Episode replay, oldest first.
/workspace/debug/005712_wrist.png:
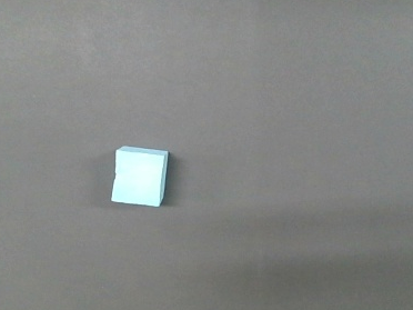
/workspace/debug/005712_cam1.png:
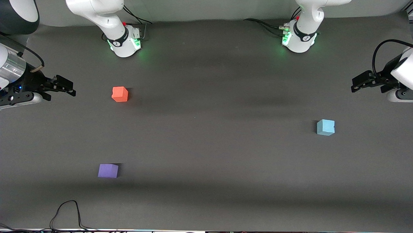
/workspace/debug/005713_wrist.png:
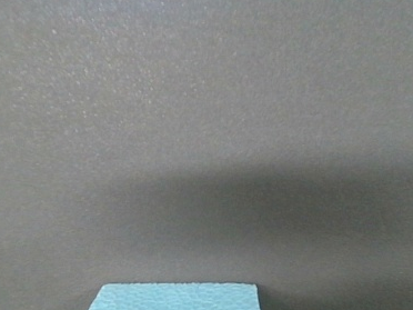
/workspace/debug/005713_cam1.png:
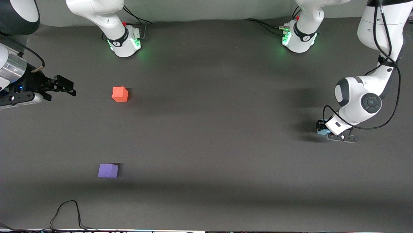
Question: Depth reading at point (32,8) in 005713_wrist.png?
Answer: About 0.148 meters

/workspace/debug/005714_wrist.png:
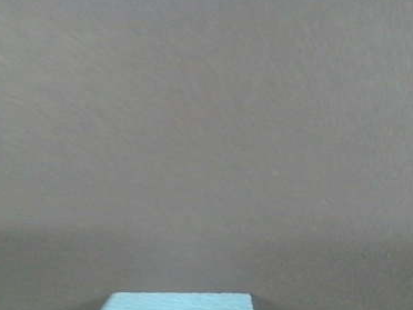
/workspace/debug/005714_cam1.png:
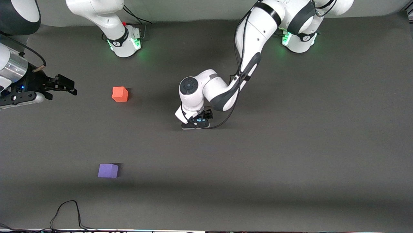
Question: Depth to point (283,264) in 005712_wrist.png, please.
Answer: About 0.581 meters

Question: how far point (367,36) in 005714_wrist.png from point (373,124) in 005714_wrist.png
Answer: About 0.034 meters

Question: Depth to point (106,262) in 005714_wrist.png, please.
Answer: About 0.172 meters

